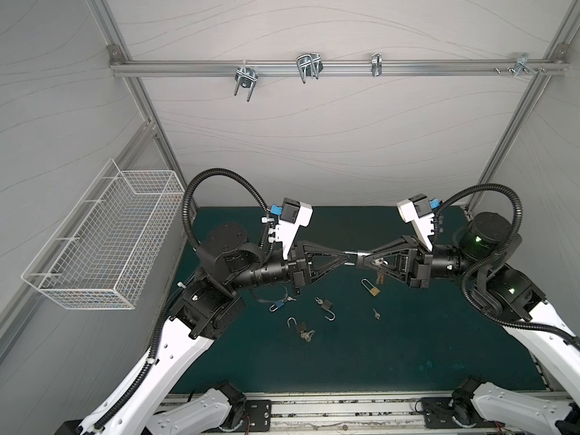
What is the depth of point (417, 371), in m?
0.83
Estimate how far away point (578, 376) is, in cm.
40.9
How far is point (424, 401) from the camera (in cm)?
77.5
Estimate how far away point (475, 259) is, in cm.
46.0
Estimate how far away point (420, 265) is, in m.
0.46
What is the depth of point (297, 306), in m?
0.95
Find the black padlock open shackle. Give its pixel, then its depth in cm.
(327, 304), 95.0 cm
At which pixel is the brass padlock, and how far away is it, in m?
(374, 291), 0.978 m
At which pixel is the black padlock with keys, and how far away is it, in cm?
(307, 334), 88.5 cm
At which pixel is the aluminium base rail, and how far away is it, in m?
(429, 407), 0.768 m
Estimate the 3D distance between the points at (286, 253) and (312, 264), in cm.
4.7
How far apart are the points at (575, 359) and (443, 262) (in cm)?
21.5
